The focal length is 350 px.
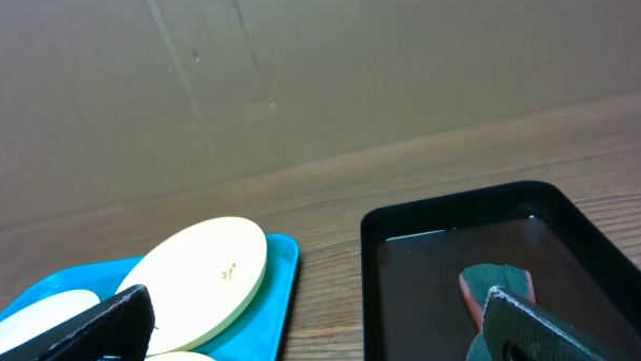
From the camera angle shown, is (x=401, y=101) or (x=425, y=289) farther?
(x=401, y=101)

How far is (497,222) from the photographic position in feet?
1.17

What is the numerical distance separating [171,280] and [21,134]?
564mm

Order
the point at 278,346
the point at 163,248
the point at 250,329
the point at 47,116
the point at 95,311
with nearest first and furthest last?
the point at 95,311
the point at 278,346
the point at 250,329
the point at 163,248
the point at 47,116

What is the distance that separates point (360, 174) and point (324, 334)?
290 mm

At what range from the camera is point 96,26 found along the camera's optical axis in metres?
0.58

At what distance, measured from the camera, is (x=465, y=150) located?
516mm

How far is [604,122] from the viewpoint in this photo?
1.561 feet

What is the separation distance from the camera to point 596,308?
0.25 metres

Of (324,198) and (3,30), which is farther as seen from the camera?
(3,30)

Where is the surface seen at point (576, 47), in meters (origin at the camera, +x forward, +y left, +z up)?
(0.515, -0.384, 0.199)

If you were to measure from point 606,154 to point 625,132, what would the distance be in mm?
65

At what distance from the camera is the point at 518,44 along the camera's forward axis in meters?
0.52

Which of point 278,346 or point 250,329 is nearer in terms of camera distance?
point 278,346

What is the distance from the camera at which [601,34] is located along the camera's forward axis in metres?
0.50

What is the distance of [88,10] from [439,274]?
2.199 feet

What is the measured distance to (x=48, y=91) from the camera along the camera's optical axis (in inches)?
25.35

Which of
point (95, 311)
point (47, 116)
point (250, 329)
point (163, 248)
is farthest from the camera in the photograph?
point (47, 116)

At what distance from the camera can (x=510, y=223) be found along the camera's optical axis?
35.0 cm

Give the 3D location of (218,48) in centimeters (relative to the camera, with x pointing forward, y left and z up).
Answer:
(57.4, 17.1, 22.2)

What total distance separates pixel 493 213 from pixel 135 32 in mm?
609

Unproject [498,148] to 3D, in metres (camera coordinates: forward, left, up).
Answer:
(0.495, -0.255, 0.046)

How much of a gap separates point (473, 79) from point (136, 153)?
637 mm
